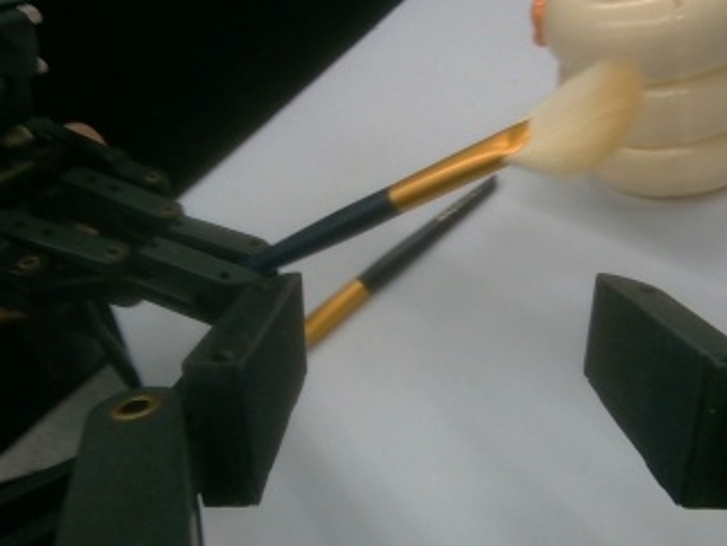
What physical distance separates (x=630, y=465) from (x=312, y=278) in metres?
0.21

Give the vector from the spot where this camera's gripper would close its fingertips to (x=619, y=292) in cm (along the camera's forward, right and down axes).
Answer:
(-2.4, 2.9, -0.3)

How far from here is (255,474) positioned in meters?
0.07

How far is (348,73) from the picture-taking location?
0.48m

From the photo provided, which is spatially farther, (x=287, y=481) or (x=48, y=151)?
(x=287, y=481)

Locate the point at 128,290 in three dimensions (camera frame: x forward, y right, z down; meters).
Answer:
(0.159, -0.073, 0.005)

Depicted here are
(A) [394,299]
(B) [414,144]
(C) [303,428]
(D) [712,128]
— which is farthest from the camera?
(B) [414,144]

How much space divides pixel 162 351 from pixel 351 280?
0.15 m

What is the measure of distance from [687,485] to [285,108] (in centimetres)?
49.6

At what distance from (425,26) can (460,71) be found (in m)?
0.11

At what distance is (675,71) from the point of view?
0.571 feet

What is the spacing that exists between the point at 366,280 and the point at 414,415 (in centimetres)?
8.7

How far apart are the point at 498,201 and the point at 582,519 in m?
0.17

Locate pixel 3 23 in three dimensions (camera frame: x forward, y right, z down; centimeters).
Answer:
(16.8, -11.5, -8.0)

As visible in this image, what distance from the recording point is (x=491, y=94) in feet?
1.15

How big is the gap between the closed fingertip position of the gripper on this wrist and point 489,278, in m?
0.15

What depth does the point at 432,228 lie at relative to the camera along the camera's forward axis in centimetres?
28.6

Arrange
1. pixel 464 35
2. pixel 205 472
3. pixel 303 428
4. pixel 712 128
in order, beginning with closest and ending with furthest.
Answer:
pixel 205 472, pixel 712 128, pixel 303 428, pixel 464 35

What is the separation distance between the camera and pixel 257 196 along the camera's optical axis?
42.4 cm

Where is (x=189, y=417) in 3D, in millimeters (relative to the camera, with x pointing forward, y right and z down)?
(71, -24, 20)

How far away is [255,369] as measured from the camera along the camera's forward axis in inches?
2.98

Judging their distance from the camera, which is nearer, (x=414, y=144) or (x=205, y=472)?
(x=205, y=472)

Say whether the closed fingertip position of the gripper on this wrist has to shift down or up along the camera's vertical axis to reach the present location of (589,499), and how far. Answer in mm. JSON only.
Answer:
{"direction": "down", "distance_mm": 76}

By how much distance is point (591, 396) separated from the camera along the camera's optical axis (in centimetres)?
19.3

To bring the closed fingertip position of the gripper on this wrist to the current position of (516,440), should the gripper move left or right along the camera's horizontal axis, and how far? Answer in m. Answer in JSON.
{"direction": "right", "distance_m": 0.046}

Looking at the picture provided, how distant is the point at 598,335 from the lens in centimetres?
9.7

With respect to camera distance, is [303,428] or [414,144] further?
[414,144]
